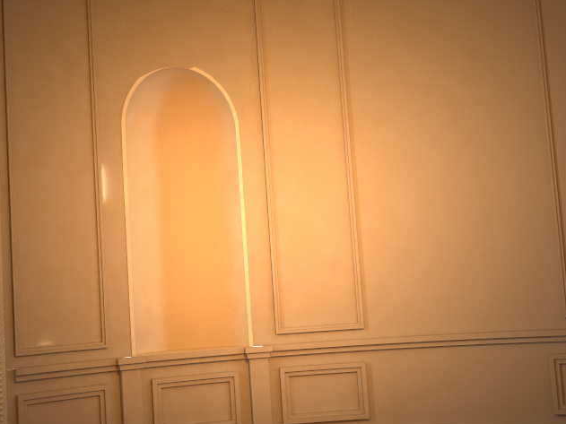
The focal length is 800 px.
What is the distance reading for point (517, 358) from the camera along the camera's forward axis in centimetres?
609

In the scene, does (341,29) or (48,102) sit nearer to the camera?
(48,102)

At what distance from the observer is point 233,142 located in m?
6.50

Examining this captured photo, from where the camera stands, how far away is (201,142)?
674cm

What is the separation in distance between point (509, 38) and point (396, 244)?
6.03 feet

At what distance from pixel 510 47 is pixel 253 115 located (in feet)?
6.86

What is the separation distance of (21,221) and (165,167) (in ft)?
4.87

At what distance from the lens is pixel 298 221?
6.44 metres

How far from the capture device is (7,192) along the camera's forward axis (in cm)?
551

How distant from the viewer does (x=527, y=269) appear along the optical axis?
610 centimetres

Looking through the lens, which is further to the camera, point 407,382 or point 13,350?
point 407,382

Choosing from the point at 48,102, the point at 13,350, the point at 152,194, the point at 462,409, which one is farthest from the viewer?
the point at 152,194

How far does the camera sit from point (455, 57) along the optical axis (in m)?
6.44

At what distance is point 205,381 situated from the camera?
6106mm

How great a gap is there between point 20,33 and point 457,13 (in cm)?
340

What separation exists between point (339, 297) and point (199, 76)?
212 centimetres

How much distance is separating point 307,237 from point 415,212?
890 millimetres

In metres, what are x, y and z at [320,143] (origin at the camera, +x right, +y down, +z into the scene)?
(0.31, -0.56, 6.52)

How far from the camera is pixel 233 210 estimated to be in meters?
6.50

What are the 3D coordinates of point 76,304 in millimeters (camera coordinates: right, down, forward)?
(-1499, 672, 5734)

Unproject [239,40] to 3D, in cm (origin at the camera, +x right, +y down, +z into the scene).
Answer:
(-35, -140, 654)

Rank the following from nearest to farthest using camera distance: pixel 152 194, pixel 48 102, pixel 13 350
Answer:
pixel 13 350
pixel 48 102
pixel 152 194

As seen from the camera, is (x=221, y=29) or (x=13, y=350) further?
(x=221, y=29)
